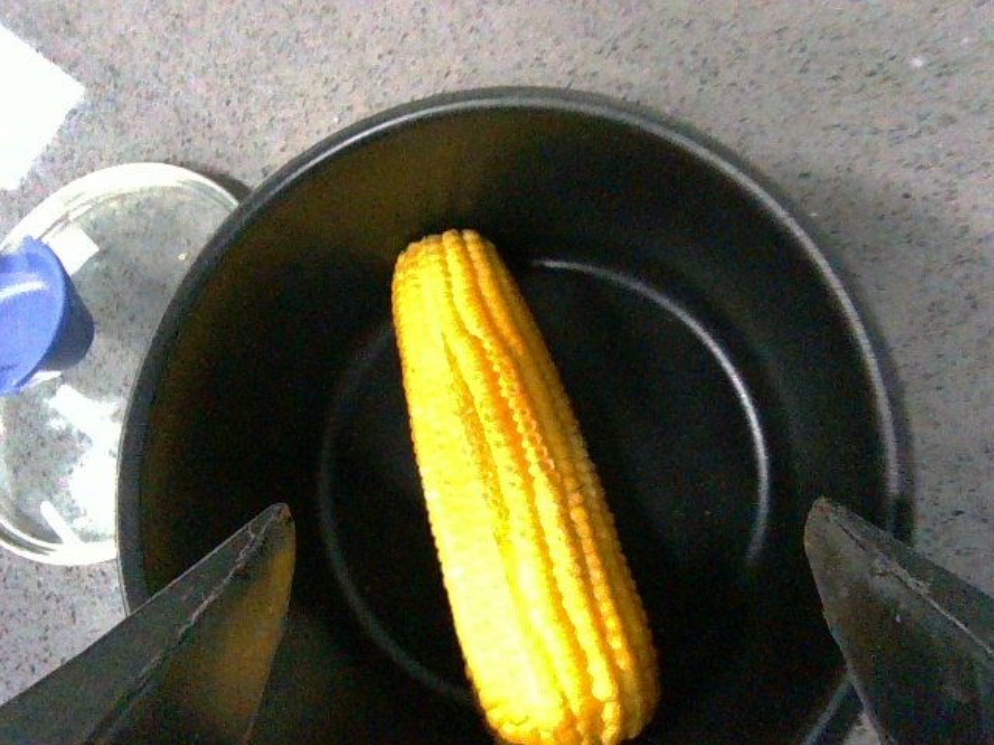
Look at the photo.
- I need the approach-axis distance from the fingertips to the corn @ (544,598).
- ~2.7 centimetres.
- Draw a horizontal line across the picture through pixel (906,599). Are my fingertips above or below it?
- Above.
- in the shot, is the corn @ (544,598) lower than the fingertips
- Yes.
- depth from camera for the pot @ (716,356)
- ~19.4 centimetres.
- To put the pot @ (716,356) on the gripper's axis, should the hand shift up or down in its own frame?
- Down.
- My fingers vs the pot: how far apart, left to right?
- 6.1 centimetres to the right.
